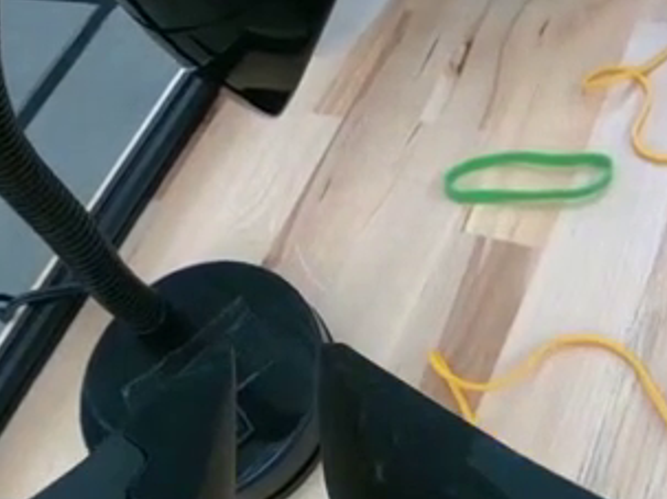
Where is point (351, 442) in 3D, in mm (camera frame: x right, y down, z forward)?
(2, 23, 86)

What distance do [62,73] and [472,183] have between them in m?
1.949

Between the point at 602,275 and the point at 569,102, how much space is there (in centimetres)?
10.4

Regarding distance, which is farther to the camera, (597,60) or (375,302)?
(597,60)

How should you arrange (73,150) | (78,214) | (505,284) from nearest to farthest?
1. (78,214)
2. (505,284)
3. (73,150)

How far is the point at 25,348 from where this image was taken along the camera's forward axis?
378 millimetres

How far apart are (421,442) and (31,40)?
2441mm

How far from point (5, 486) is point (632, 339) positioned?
0.307m

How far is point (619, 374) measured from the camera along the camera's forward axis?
1.014 feet

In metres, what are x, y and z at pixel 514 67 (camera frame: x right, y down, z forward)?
(0.097, -0.101, 0.413)

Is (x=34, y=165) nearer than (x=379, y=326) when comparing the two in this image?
Yes

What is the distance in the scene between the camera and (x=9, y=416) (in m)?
0.371

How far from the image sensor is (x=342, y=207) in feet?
1.282

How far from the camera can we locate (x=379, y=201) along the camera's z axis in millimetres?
387

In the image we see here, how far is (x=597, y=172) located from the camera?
0.362m

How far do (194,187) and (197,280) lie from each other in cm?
9.5

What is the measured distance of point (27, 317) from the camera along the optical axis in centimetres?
38.7

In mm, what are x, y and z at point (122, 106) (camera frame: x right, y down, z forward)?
(-573, -388, 1869)

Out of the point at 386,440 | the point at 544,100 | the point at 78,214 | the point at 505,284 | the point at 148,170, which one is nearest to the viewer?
the point at 386,440

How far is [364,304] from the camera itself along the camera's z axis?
35.6 centimetres

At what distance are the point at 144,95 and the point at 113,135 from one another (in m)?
0.141

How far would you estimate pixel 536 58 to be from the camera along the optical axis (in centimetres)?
41.2

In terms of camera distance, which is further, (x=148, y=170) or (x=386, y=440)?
(x=148, y=170)
